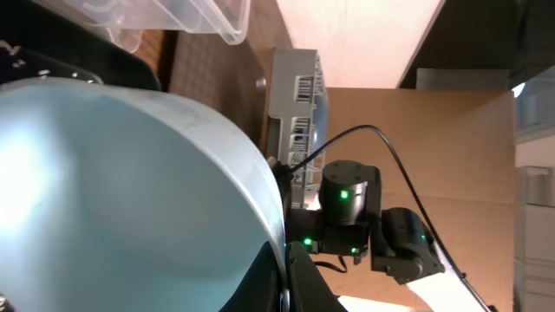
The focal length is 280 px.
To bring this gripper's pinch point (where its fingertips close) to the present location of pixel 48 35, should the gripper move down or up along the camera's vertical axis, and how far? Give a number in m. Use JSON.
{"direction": "up", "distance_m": 0.099}

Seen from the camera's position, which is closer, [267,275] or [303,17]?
[267,275]

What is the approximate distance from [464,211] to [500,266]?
222 millimetres

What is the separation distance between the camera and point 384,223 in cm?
34.3

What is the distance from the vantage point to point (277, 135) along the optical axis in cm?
64.3

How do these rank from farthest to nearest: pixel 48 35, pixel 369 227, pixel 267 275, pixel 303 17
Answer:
pixel 303 17, pixel 369 227, pixel 48 35, pixel 267 275

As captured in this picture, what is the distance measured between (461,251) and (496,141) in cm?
42.3

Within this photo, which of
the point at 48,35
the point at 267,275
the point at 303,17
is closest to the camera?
the point at 267,275

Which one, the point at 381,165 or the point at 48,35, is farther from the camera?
the point at 381,165

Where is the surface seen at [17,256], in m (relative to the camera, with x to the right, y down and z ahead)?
(-0.094, 0.036, 0.101)

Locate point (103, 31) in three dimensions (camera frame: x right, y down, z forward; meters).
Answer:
(-0.129, -0.091, 0.204)

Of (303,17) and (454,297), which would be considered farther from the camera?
(303,17)

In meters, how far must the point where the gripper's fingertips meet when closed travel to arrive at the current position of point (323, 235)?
0.27

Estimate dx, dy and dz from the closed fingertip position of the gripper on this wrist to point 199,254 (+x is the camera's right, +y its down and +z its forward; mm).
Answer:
(-35, 11, 33)

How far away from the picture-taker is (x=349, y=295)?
108.3 centimetres

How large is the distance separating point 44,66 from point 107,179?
4.12 inches

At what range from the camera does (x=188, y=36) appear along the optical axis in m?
0.31

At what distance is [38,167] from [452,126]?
1202 millimetres

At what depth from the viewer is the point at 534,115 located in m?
2.44

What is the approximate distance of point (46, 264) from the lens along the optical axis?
0.11 m

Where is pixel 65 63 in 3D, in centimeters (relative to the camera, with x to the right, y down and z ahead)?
(-13.7, -5.9, 17.8)

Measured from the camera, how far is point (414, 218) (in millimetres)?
342

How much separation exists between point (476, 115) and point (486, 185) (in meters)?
0.26

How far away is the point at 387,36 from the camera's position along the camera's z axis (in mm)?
761

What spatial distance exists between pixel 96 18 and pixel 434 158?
111.9 centimetres

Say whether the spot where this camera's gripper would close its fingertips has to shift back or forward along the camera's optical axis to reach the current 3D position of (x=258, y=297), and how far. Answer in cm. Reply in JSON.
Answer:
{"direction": "back", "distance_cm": 3.6}

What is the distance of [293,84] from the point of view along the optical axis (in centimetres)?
64.2
